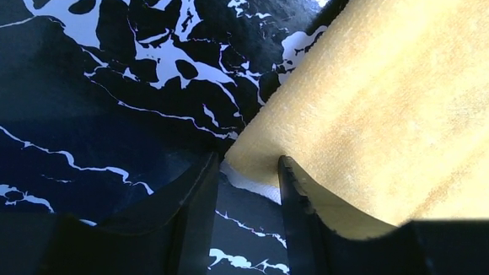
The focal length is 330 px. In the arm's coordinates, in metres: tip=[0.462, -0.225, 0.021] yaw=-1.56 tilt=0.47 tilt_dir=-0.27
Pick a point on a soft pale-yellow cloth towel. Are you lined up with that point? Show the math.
Soft pale-yellow cloth towel: pixel (398, 112)
Going straight down, the gripper lands at: (248, 162)
Offset right in the image ~ 0.065 m
Offset up in the image ~ 0.024 m
Image right, in the arm's axes = (cos(yaw), sin(yaw)) = (cos(-1.56), sin(-1.56)) = (0.011, -1.000)
Image up, in the arm's axes = (-sin(yaw), cos(yaw)) = (1.000, 0.011)
Move = offset right * image right + offset up * image up = 0.065 * (0.011, -1.000) + 0.024 * (1.000, 0.011) = (0.025, -0.065) m
Target = tip + move = (0.462, -0.225) + (0.025, -0.065) = (0.487, -0.290) m
Length of the move = sqrt(0.025**2 + (-0.065)**2) = 0.070 m
Lined up (within 0.02 m)? 0.070 >= 0.02, so no
